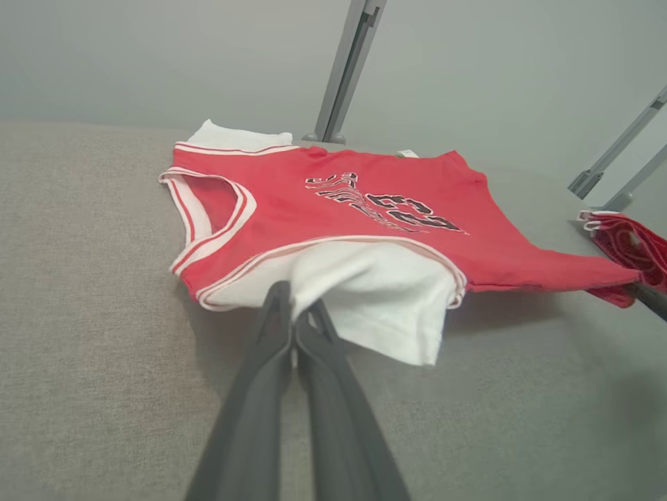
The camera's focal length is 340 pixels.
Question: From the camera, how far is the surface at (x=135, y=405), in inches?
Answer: 7.6 in.

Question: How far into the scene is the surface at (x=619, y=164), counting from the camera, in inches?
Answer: 47.8 in.

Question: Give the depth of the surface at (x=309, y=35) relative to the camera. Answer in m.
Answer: 0.660 m.

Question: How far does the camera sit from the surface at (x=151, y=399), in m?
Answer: 0.198 m.

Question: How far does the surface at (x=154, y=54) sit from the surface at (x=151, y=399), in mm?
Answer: 620 mm.

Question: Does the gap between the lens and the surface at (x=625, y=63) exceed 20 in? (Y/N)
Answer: Y.

